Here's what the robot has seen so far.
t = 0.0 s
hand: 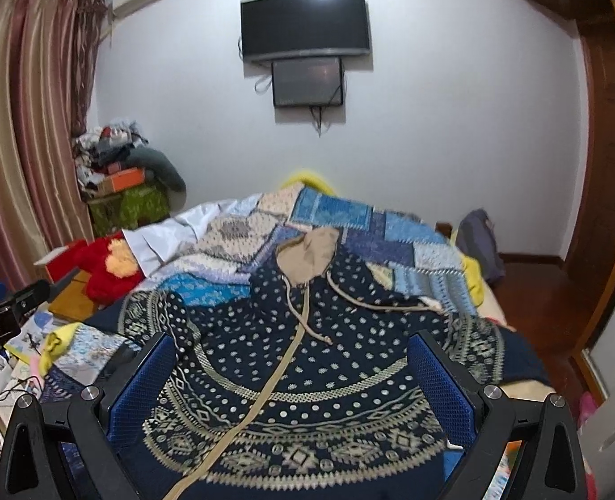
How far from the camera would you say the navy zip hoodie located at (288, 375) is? 36 cm
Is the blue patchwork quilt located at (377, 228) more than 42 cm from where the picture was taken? yep
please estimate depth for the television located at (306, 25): 118 cm
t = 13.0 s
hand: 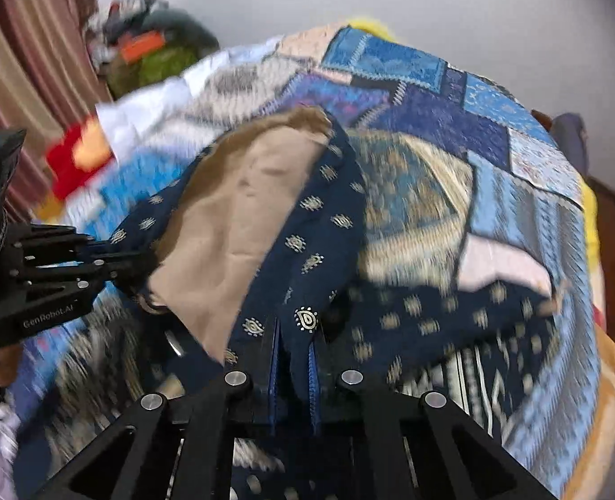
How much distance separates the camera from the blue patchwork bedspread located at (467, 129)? 32 cm
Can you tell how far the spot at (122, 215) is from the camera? 35 cm
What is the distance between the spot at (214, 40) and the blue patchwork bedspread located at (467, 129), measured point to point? 162 cm
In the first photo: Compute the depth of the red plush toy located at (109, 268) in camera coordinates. 62 cm
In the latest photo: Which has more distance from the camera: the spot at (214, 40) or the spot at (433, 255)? the spot at (214, 40)
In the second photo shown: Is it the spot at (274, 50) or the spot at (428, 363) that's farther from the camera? the spot at (274, 50)
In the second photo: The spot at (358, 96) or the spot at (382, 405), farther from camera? the spot at (358, 96)
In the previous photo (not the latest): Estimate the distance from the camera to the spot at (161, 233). 81 cm
